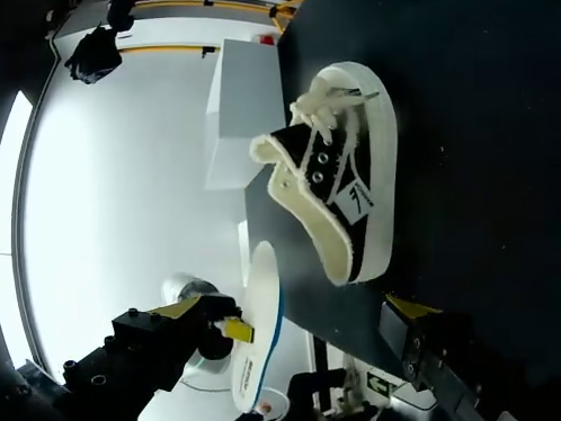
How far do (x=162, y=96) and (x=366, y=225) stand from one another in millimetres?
1887

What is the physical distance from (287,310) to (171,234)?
121.5 cm

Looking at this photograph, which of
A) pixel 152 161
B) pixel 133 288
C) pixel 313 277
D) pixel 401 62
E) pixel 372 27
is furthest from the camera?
pixel 152 161

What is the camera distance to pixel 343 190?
210 millimetres

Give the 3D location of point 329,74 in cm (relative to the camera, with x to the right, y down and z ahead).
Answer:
(5.1, -14.9, 22.6)

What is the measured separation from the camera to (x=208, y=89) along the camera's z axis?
1.663 meters

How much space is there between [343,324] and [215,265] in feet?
4.475

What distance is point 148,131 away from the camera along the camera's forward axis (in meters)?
1.478

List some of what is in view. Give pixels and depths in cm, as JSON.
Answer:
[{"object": "insole", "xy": [261, 328], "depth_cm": 24.3}, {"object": "sneaker", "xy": [339, 191], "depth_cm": 20.9}]

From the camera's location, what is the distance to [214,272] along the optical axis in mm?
1544

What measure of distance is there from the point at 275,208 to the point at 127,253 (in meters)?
1.318

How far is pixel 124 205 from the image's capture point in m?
1.375

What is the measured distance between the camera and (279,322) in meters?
0.221

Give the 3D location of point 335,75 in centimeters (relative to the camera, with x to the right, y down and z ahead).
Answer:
(5.6, -14.6, 22.3)

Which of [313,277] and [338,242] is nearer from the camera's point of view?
[338,242]

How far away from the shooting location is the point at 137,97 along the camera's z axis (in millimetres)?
1463

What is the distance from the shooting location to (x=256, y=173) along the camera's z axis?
25.92 inches

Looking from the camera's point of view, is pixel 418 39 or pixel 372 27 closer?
pixel 418 39
